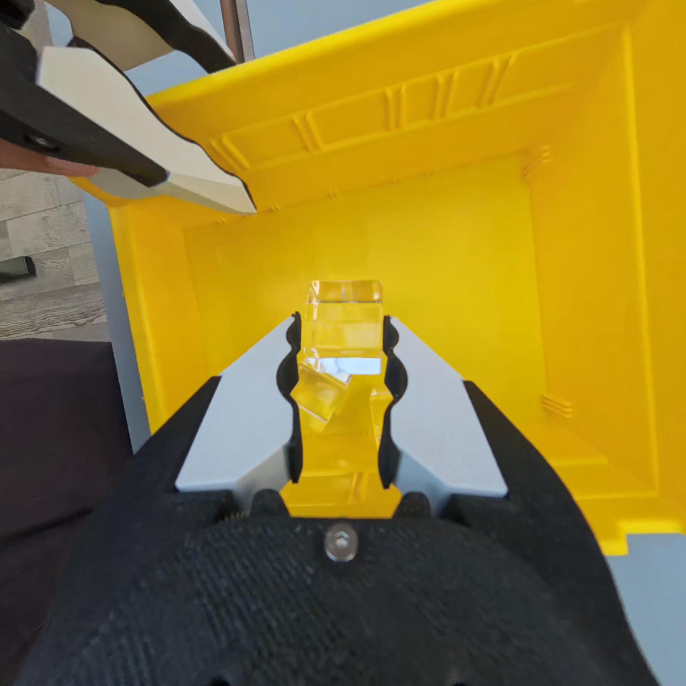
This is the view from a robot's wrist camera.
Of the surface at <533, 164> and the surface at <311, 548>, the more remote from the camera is the surface at <533, 164>.
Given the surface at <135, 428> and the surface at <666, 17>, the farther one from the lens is the surface at <135, 428>.
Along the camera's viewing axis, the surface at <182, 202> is 199 mm out.
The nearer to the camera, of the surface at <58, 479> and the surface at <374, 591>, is the surface at <374, 591>.
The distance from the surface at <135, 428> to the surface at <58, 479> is 60 mm.
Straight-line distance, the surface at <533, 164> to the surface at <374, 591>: 232 mm.
